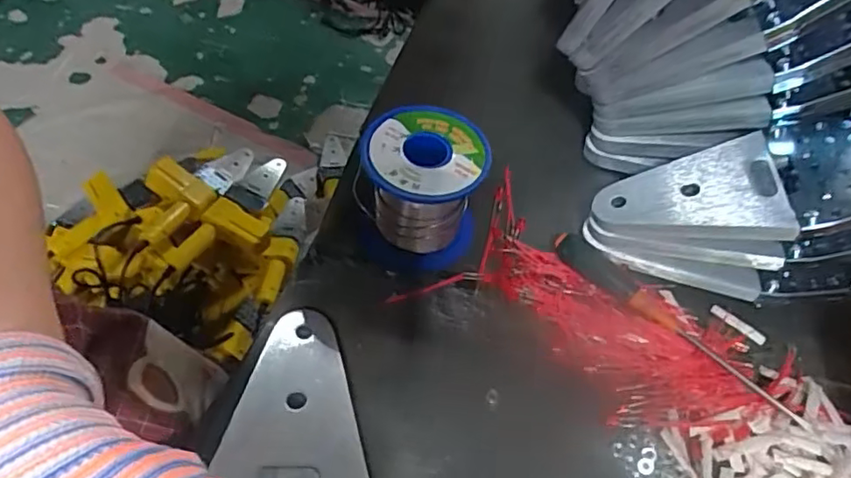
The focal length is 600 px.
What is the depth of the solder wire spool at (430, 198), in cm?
32.7
